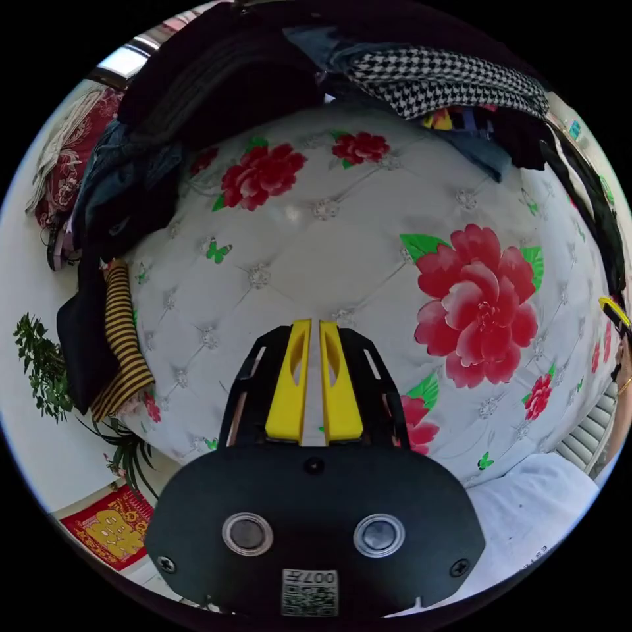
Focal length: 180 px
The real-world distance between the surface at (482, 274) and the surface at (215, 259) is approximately 39.4 cm.
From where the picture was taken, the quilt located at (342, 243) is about 22.3 cm away.
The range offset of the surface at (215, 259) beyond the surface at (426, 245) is 6.4 cm.
